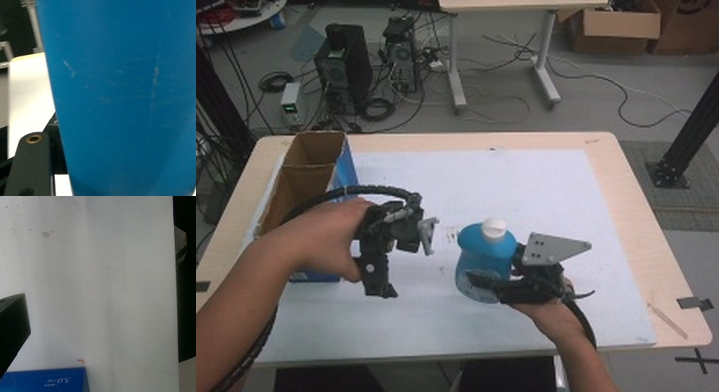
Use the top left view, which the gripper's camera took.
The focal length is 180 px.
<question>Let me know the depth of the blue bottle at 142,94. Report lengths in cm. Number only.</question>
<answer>4.2</answer>
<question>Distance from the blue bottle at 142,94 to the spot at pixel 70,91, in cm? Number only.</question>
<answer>1.8</answer>
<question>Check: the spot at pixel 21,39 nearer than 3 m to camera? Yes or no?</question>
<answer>Yes</answer>
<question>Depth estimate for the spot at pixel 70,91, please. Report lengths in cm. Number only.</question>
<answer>4.7</answer>
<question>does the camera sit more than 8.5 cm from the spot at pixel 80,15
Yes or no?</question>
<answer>No</answer>
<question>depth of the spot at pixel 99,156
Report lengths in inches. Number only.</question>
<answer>2.1</answer>
